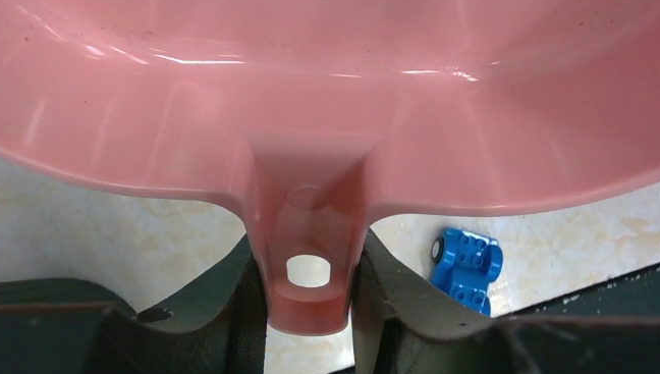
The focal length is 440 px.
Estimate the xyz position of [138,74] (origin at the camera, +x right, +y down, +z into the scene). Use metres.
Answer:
(-0.043, -0.025, 0.096)

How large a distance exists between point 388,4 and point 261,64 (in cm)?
3.1

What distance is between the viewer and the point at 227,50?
100mm

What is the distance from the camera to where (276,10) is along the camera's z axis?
0.094 meters

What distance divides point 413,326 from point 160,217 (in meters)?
0.389

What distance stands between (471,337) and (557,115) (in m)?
0.060

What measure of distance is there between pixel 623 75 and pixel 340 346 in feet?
1.275

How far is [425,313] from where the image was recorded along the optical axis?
0.261ft

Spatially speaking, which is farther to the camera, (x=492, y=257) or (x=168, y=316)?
(x=492, y=257)

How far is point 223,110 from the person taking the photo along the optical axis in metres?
0.095

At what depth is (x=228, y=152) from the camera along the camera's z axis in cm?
8.8

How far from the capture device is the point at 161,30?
0.096m

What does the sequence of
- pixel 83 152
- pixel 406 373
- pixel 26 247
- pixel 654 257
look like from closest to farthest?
pixel 406 373 < pixel 83 152 < pixel 26 247 < pixel 654 257

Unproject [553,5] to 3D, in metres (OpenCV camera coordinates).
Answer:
(0.045, -0.036, 0.088)

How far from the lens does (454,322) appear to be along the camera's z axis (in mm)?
74

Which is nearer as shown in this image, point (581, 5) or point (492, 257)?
point (581, 5)

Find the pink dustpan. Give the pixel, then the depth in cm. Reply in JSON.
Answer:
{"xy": [300, 52], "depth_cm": 9.9}

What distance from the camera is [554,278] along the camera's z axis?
440mm
